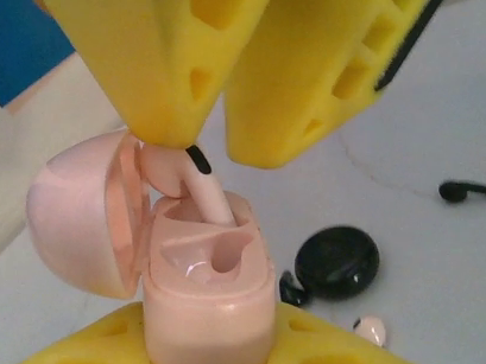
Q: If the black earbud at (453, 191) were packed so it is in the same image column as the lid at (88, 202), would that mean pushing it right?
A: No
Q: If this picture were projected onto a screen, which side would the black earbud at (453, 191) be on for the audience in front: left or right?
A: Right
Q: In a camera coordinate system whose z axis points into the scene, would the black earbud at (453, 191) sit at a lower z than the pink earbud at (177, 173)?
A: No
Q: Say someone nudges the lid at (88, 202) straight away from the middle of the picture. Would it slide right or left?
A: Left
